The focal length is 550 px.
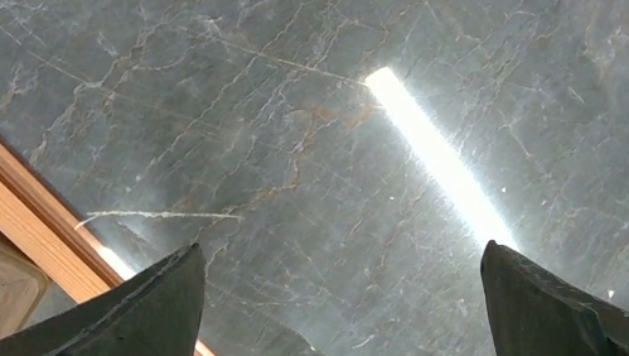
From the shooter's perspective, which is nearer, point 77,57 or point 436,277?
point 77,57

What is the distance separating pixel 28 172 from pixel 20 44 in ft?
0.178

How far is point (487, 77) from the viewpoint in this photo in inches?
10.99

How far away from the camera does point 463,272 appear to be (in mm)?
289

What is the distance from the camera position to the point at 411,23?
269mm

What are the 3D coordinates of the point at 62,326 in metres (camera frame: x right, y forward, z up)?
(-0.042, 0.093, -0.025)

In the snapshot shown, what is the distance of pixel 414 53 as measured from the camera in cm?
27.1

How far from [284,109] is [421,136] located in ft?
0.233

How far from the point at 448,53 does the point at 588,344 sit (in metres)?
0.211

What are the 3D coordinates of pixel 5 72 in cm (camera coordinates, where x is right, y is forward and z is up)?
(-13.1, 24.2, 4.5)

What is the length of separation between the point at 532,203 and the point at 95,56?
0.230 metres

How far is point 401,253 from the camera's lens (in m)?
0.282

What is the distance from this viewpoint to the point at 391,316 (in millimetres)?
285

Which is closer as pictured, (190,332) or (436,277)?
(190,332)

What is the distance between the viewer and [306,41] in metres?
0.262

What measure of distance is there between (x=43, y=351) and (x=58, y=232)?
174mm

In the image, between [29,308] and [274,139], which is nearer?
[29,308]

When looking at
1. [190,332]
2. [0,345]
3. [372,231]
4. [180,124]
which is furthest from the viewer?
[372,231]

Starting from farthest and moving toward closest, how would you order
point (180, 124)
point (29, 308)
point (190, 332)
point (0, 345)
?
point (180, 124), point (29, 308), point (190, 332), point (0, 345)

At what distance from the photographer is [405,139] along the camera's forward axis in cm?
27.5

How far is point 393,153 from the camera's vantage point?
0.902ft

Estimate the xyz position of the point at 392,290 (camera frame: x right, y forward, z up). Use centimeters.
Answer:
(4.1, 28.3, -5.9)

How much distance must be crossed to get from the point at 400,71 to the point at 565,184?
0.114 m
